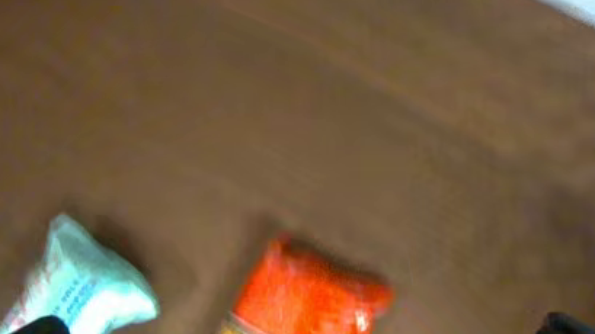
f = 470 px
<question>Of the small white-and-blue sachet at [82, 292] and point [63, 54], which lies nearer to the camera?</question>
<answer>The small white-and-blue sachet at [82, 292]</answer>
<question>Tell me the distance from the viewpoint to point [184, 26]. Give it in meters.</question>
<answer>Around 0.38 m</answer>
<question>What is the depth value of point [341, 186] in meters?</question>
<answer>Around 0.35 m</answer>
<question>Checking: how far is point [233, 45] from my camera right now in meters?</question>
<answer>Around 0.37 m</answer>
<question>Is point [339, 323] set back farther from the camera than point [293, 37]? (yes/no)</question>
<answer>No</answer>
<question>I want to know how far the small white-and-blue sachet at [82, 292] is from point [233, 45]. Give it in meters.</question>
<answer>Around 0.21 m</answer>
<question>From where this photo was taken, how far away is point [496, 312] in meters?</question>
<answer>Around 0.32 m</answer>
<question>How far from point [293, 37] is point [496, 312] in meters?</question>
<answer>Around 0.26 m</answer>
